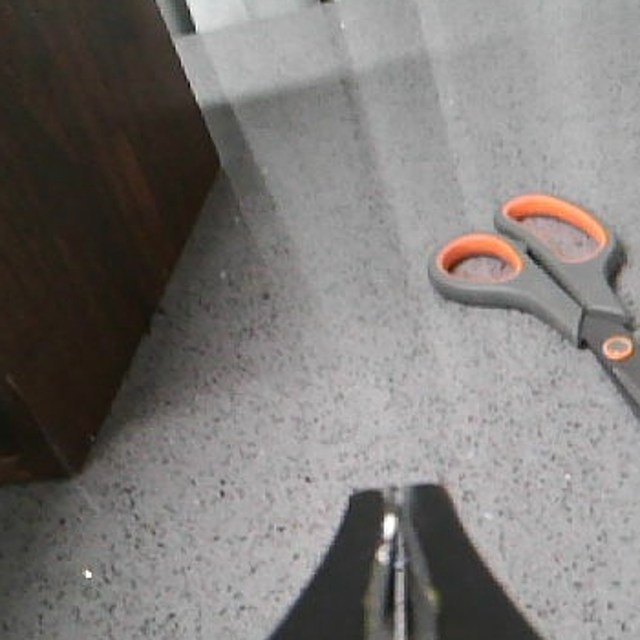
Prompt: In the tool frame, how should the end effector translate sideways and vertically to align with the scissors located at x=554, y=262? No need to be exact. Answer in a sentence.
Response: Move the gripper 0.07 m right and 0.04 m down.

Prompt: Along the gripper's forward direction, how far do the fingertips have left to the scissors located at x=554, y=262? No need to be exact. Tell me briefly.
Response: Roughly 0.26 m.

